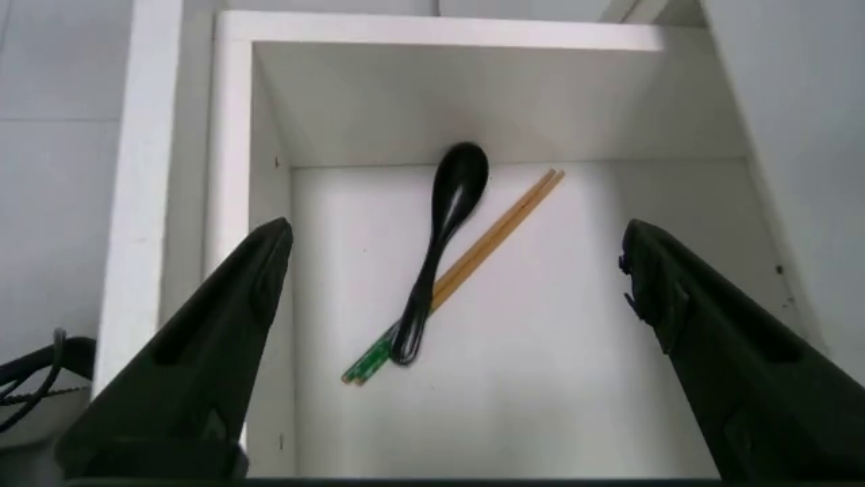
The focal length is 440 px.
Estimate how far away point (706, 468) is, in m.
0.32
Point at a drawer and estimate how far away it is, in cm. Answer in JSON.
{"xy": [302, 130], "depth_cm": 29.5}
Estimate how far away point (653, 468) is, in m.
0.32
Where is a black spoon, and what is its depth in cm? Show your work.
Pixel: (464, 168)
Edges: (414, 358), (470, 143)
Size in pixels = √((470 − 414)² + (358 − 143)²) = 222 px
Real size ≈ 16.3 cm
Distance = focal length × real size ÷ size in pixels = 440 × 16.3 ÷ 222 = 32.3 cm
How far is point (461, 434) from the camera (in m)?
0.31
